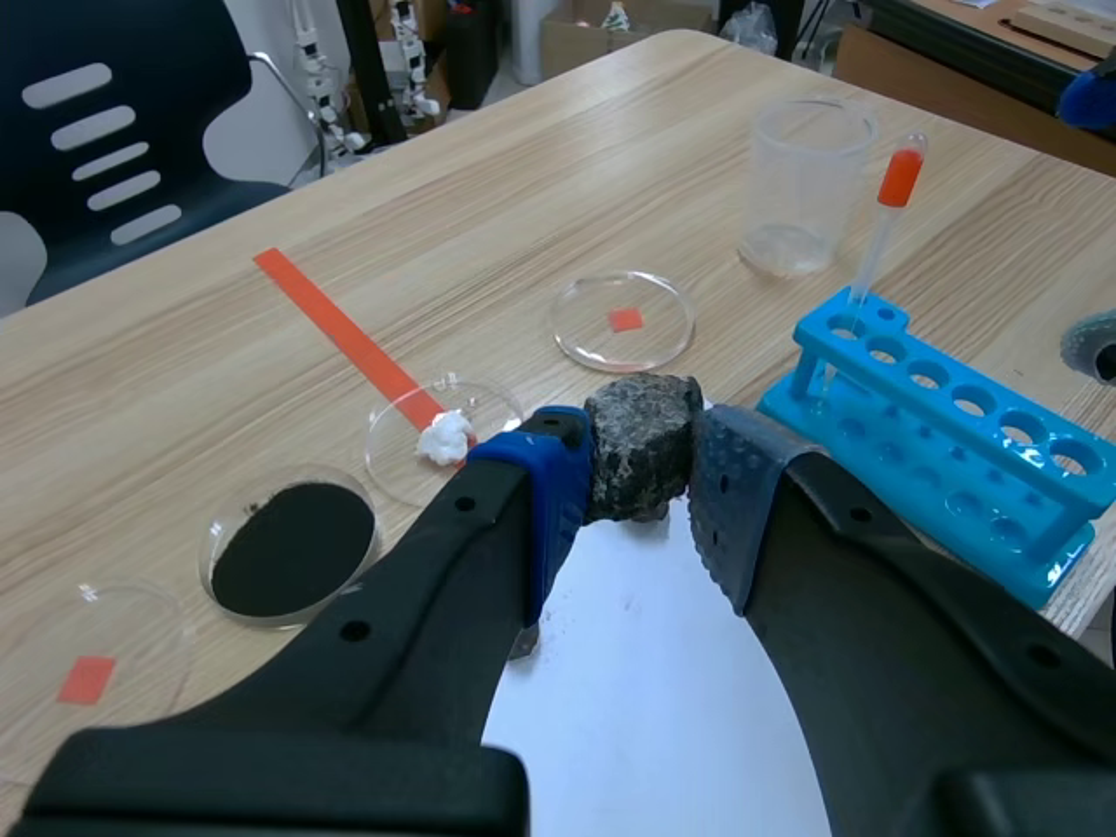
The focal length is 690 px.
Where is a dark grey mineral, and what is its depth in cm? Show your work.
Pixel: (640, 414)
Edge pixels: (597, 448), (692, 446)
Span in pixels = √((692 − 597)² + (448 − 446)²) = 95 px
Actual span ≈ 2.2 cm
Distance from the camera = focal length × actual span / span in pixels = 690 × 2.2 / 95 = 16.0 cm
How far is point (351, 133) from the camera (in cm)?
182.9
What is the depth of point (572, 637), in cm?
31.1
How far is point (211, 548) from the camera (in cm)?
34.5
